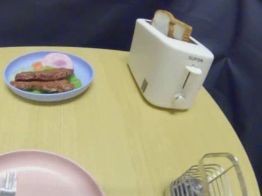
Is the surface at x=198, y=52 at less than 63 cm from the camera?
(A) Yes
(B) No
A
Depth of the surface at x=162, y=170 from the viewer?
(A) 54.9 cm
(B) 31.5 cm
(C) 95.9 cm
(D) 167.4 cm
B
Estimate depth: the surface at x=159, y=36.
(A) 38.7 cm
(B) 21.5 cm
A
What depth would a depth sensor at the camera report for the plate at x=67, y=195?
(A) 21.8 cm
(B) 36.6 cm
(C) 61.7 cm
A
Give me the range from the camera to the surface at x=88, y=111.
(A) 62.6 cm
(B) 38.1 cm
B
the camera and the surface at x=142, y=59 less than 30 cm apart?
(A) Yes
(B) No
B
